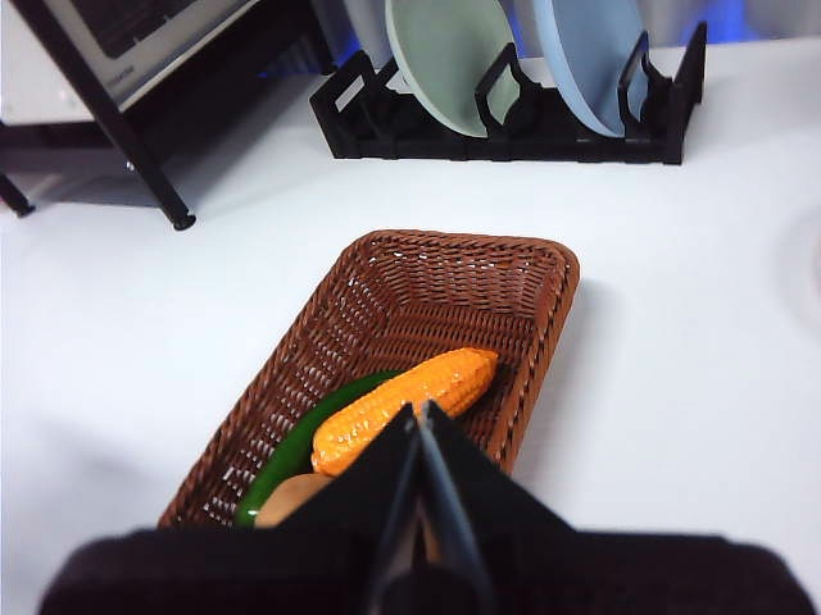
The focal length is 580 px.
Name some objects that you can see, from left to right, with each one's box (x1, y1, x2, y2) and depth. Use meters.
1. black metal rack: [0, 0, 335, 231]; 0.701 m
2. white toaster oven: [0, 0, 257, 126]; 0.604 m
3. brown wicker basket: [159, 231, 580, 527]; 0.489 m
4. green cucumber: [233, 370, 402, 528]; 0.373 m
5. yellow corn cob: [312, 348, 498, 477]; 0.372 m
6. black metal rack: [312, 23, 707, 164]; 0.712 m
7. light green plate: [386, 0, 520, 137]; 0.607 m
8. light blue plate: [535, 0, 648, 137]; 0.545 m

